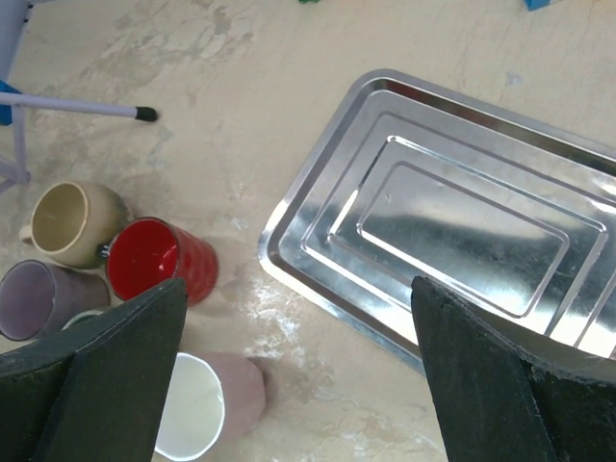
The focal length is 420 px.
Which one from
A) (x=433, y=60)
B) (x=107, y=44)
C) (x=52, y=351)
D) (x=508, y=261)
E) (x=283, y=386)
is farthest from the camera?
(x=107, y=44)

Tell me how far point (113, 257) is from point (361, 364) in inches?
10.75

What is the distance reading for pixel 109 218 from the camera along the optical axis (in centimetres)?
46.2

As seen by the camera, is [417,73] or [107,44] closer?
[417,73]

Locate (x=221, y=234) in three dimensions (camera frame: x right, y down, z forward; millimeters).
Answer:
(-101, 4, 487)

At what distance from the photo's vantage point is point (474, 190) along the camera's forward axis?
1.349 ft

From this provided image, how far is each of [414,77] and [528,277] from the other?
0.235 m

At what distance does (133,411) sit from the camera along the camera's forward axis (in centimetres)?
9.9

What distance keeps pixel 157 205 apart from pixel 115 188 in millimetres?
77

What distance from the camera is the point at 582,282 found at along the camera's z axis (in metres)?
0.364

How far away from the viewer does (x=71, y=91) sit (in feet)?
2.071

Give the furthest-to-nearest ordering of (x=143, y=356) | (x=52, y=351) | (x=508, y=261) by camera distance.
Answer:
1. (x=508, y=261)
2. (x=143, y=356)
3. (x=52, y=351)

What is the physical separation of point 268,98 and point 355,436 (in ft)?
1.274

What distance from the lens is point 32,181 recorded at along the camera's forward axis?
60.9cm

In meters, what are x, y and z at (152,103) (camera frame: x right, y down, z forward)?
(-0.215, -0.176, 0.572)

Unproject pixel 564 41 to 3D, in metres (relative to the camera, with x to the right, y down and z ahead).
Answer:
(0.256, -0.189, 0.420)

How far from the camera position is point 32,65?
0.679 m

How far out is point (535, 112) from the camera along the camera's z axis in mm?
412

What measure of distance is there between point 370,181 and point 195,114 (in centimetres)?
25.4

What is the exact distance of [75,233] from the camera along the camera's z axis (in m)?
0.499

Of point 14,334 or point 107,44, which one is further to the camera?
point 107,44

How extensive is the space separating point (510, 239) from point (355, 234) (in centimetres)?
14.6

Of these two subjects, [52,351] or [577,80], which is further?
[577,80]
